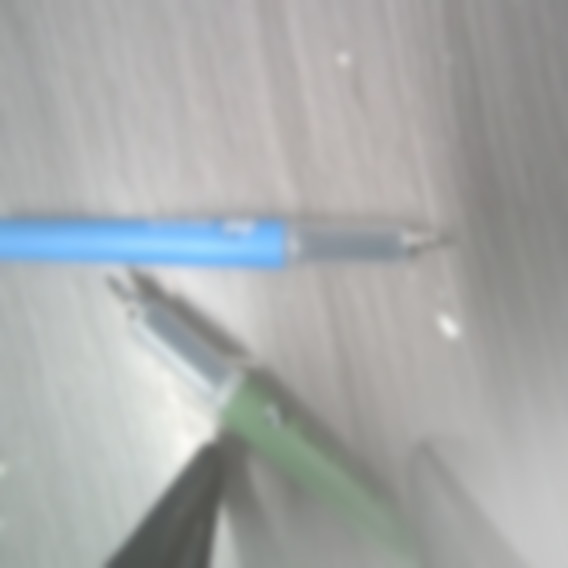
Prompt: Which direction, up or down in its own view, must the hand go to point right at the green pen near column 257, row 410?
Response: up

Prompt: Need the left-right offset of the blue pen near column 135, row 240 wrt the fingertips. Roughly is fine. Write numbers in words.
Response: two inches left

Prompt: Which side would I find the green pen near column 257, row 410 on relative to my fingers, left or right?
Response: left

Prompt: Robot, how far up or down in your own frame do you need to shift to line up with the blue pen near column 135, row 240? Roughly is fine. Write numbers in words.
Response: two inches up

